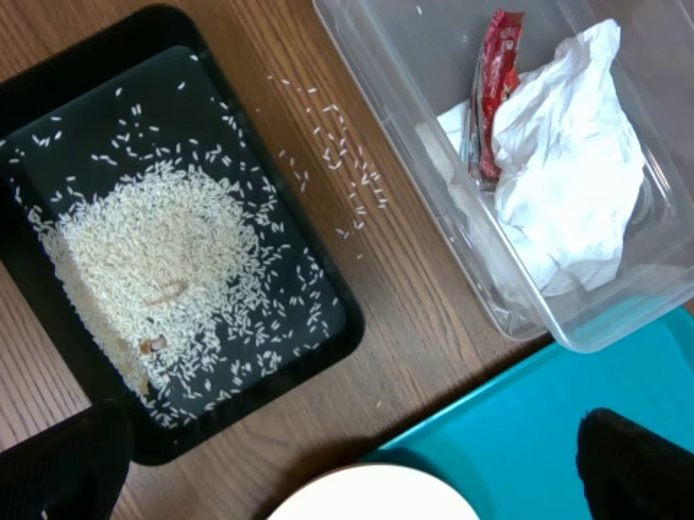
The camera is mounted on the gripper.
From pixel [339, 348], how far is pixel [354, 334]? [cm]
Approx. 1.6 cm
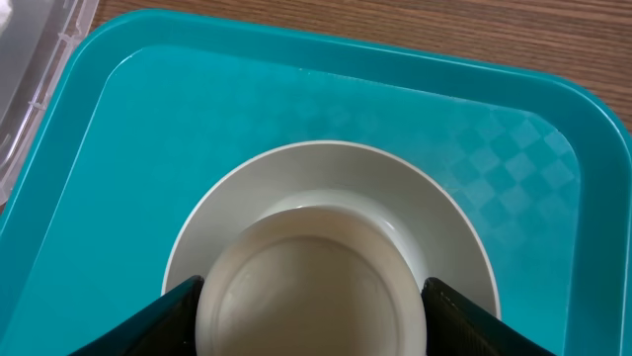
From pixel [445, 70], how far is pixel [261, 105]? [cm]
Approx. 10.2 cm
